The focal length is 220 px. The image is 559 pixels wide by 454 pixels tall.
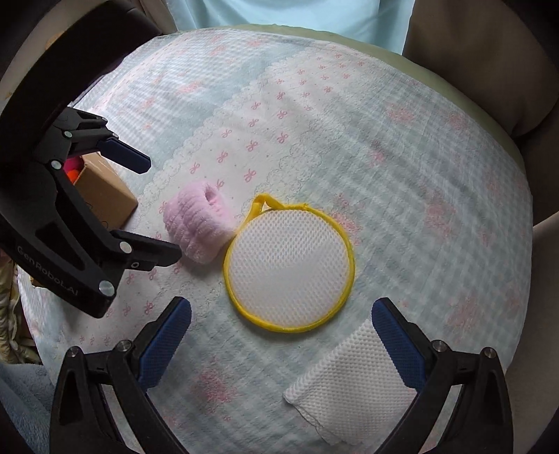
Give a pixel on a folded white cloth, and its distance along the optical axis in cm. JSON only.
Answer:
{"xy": [353, 391], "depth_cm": 13.2}

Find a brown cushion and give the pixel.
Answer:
(489,63)

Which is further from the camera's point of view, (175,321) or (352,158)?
(352,158)

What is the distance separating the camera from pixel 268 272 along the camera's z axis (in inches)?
6.56

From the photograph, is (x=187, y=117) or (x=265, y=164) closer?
(x=265, y=164)

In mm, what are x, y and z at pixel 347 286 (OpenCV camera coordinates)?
(53, 38, 156)

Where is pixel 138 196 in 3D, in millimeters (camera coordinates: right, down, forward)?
(-174, -51, 219)

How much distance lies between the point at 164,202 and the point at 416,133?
0.999 ft

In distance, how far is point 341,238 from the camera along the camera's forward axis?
0.166 metres

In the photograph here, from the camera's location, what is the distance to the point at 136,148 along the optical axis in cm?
24.5

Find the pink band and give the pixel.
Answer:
[197, 224]

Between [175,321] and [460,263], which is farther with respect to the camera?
[460,263]

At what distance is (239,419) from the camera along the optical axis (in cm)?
13.4

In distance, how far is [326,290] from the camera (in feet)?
0.524

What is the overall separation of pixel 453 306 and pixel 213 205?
23.9cm

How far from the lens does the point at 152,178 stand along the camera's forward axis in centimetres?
22.4

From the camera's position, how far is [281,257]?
6.69 inches

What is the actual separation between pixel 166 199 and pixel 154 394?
0.212m

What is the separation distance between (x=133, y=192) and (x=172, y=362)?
20.5 centimetres

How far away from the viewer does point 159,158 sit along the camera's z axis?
0.232m
